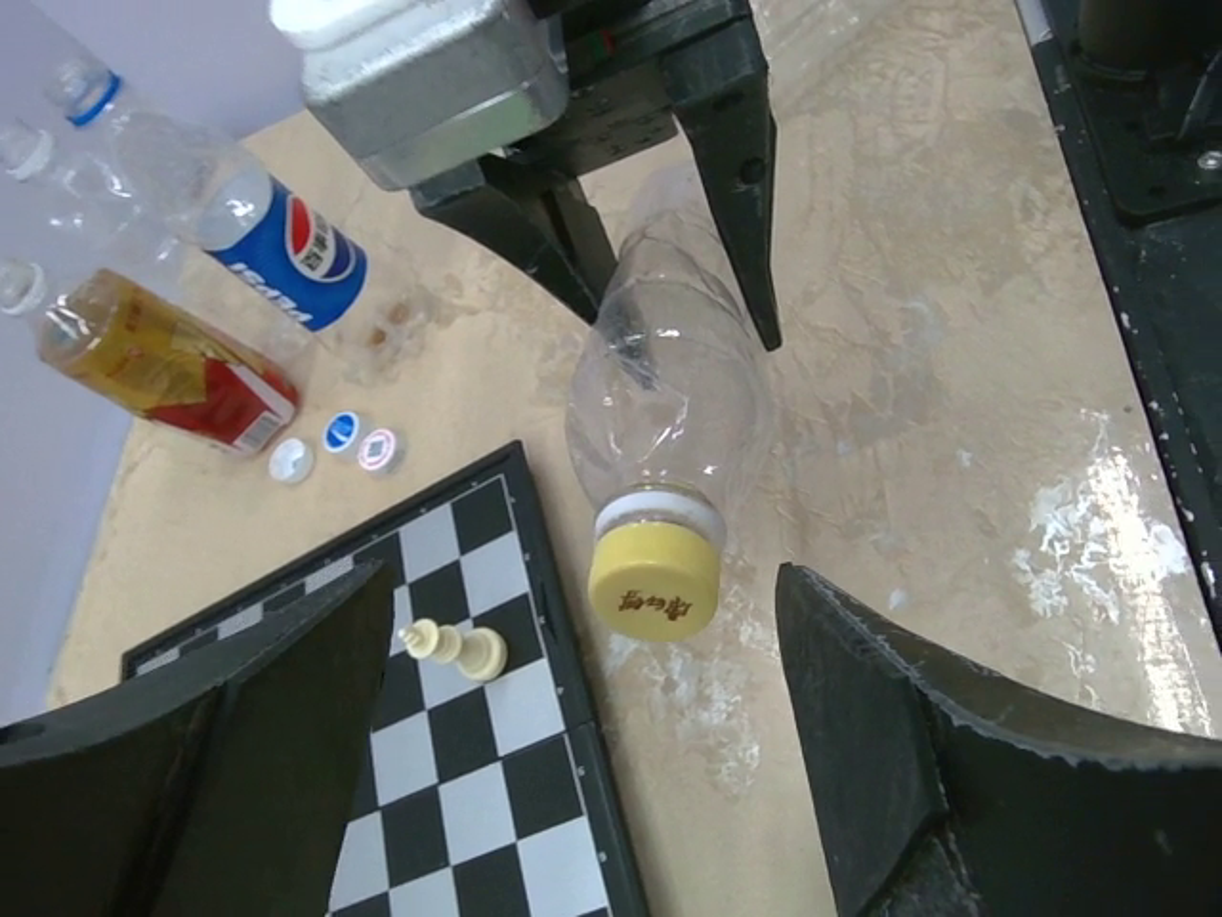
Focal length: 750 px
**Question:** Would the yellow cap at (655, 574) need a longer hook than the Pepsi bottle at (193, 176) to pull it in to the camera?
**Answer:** No.

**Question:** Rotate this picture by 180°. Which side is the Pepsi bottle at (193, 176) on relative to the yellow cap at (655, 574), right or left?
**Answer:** Right.

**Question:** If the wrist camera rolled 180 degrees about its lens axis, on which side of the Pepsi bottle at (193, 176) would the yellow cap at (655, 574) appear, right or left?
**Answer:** Left.

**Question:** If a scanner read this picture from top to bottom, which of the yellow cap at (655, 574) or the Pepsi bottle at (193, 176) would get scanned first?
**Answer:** The Pepsi bottle.

